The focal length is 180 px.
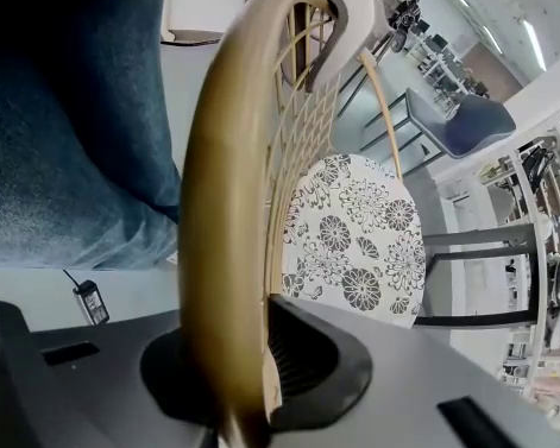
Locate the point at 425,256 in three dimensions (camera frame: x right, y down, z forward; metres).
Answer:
(0.372, 0.089, 0.400)

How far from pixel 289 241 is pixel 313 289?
0.103 meters

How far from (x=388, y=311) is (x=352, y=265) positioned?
5.36 inches

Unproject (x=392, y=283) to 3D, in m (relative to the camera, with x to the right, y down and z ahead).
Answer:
(0.257, 0.138, 0.374)

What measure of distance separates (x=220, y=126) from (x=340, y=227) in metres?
0.349

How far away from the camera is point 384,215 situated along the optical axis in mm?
405

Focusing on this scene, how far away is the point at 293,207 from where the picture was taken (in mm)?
290

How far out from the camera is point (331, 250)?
1.129ft

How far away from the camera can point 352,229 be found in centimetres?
37.7

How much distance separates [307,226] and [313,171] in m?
0.103

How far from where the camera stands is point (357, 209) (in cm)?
38.7

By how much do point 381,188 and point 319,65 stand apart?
35.1cm

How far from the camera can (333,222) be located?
1.172 ft

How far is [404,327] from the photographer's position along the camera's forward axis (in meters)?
0.337

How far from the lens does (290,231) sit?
27.8 cm

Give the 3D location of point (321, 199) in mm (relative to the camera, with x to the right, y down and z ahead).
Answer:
(81, -48, 342)

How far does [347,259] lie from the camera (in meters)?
0.355
